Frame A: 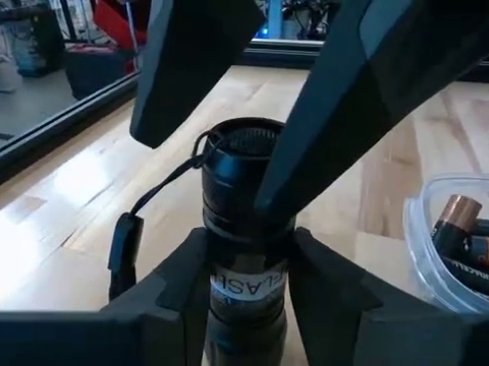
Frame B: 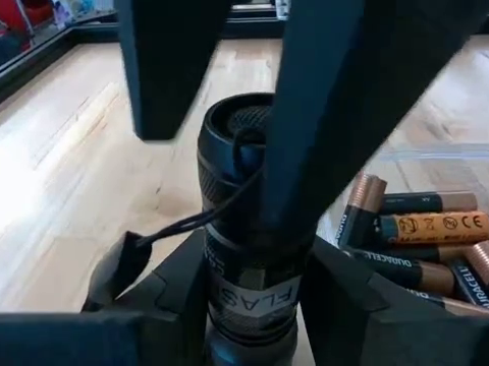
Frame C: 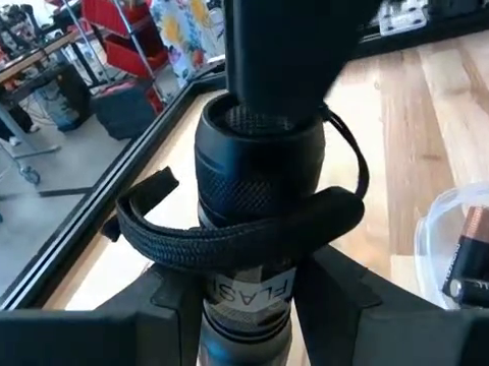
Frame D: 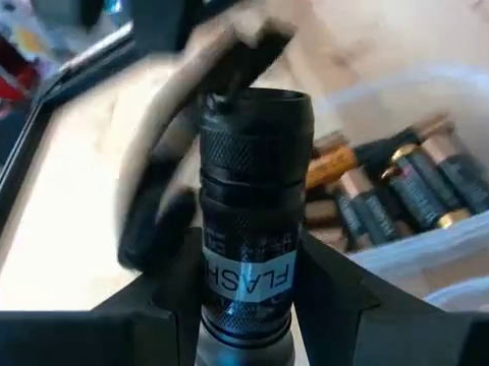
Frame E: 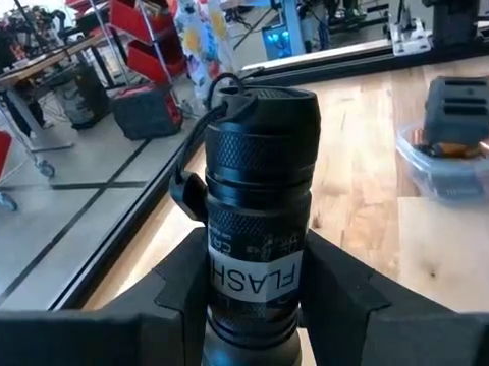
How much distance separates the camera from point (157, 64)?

~263 cm

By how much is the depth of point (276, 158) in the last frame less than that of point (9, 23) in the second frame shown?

196 cm

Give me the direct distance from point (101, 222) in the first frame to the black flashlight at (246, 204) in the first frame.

~17 cm

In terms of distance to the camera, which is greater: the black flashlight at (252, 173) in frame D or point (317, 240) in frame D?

point (317, 240) in frame D

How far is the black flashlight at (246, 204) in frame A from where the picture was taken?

~9 cm

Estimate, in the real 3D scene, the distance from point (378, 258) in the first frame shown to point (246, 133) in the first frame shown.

~14 cm

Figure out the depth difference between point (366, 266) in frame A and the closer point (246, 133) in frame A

~10 cm

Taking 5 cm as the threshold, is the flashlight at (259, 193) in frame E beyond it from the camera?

yep

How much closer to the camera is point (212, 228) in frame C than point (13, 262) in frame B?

10 cm

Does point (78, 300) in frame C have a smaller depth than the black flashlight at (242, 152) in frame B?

nope

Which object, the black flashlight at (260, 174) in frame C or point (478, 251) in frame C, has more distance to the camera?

point (478, 251) in frame C

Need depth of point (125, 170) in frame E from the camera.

~239 cm

